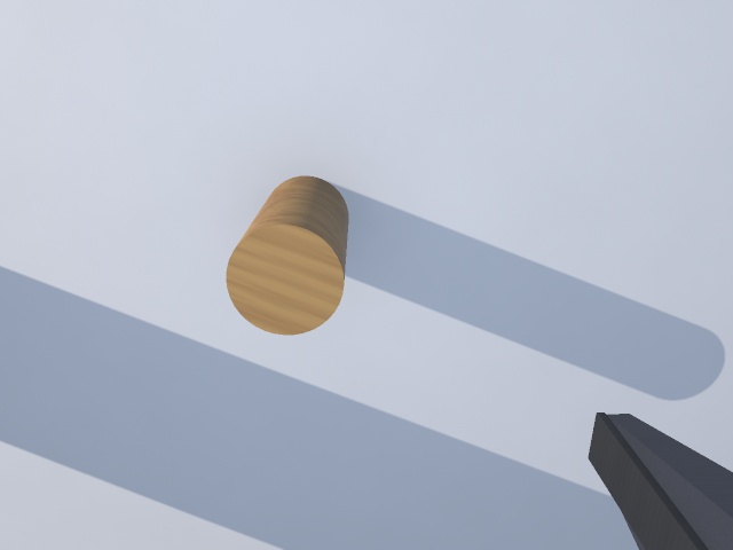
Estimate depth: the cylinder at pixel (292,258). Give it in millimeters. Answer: Roughly 159 millimeters.
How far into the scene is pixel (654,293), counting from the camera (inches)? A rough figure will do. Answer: Roughly 9 inches.
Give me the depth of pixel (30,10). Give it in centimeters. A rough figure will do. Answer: Roughly 20 centimeters.
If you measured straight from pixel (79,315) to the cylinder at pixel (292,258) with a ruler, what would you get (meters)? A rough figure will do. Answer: Roughly 0.13 meters.
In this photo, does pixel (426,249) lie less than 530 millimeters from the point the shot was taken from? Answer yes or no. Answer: Yes.
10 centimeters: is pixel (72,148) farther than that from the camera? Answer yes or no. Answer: Yes.
